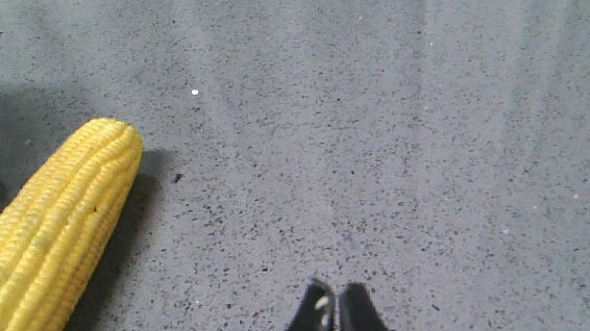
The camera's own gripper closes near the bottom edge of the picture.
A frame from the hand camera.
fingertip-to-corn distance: 18.5 cm
